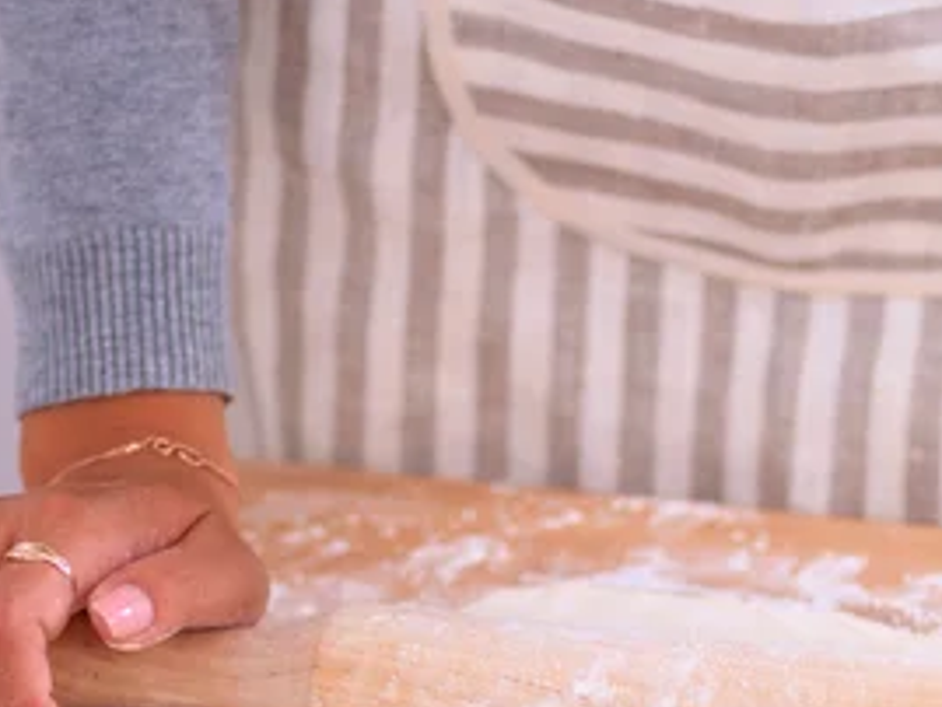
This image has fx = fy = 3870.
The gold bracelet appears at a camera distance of 1.2 meters.
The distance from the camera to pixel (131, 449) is 1.2 meters.
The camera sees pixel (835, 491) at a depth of 1.4 meters.
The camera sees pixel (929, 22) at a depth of 1.3 meters.
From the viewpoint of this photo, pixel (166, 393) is 1.3 meters away.
